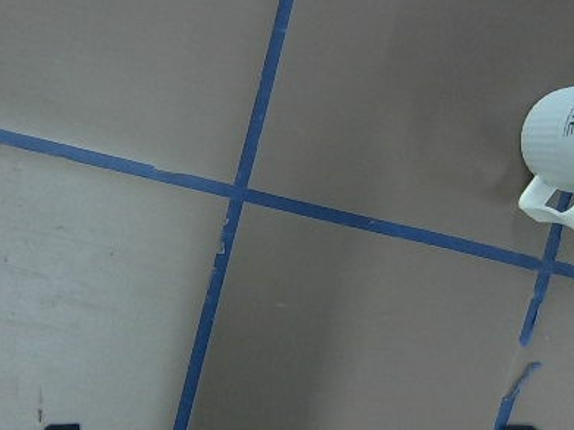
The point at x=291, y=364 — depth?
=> about 51.5 centimeters
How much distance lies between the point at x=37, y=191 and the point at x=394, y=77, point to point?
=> about 27.0 centimeters
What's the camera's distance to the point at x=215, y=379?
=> about 50.9 centimeters
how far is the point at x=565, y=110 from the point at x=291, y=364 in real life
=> about 26.1 centimeters
